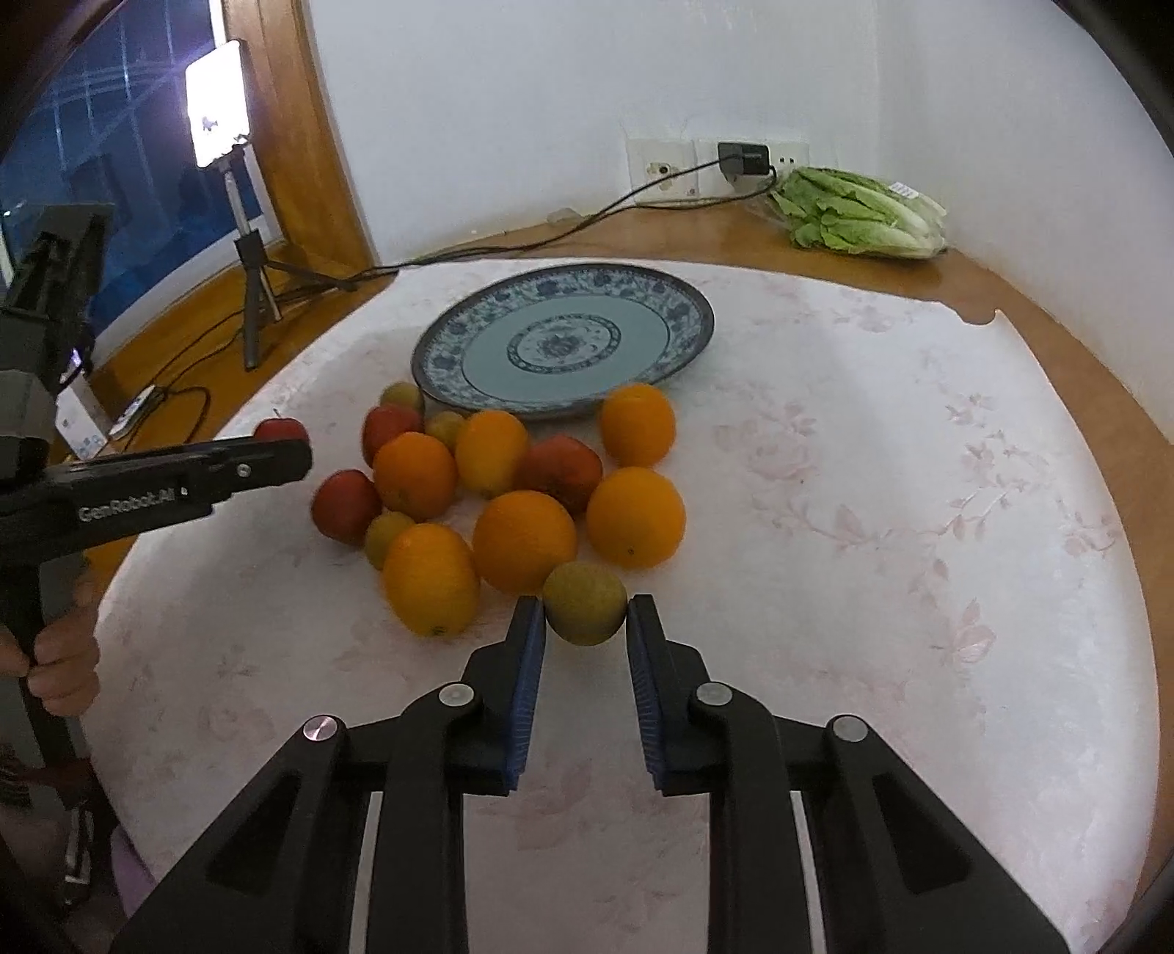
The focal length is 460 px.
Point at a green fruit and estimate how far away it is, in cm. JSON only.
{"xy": [585, 604], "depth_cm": 11.7}
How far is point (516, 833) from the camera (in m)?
0.103
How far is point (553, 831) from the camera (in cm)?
10.3
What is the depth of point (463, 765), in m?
0.064
